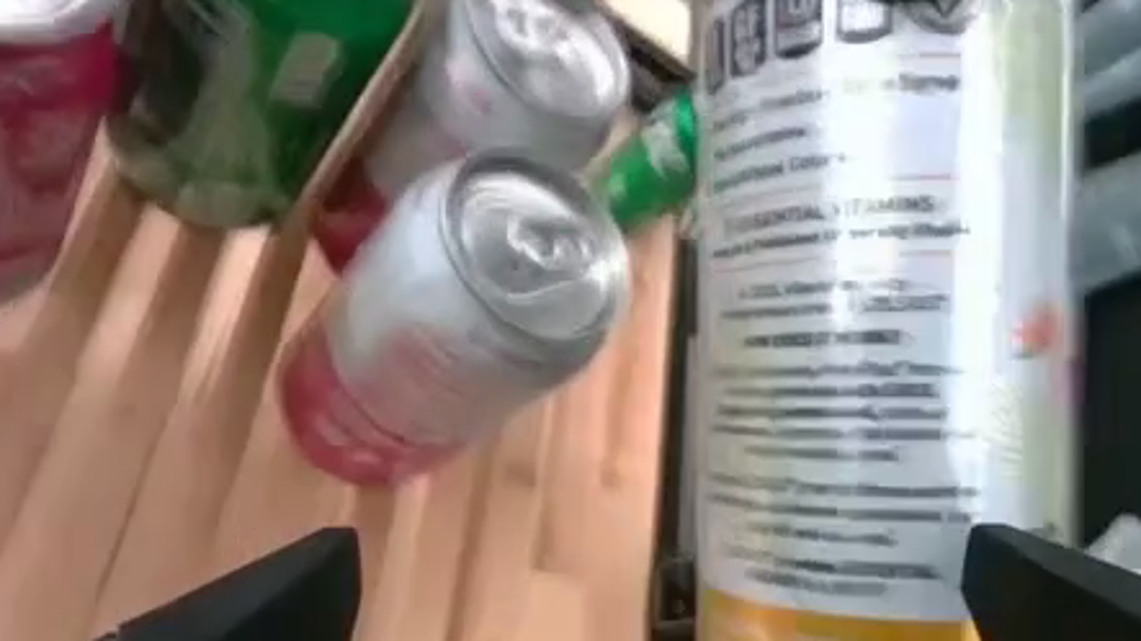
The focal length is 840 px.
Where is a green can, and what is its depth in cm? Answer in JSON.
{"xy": [261, 29], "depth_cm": 20.5}
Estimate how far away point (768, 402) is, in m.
0.120
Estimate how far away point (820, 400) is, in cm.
11.6
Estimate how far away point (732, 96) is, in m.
0.124
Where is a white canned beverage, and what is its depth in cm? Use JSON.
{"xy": [884, 428], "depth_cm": 11.3}
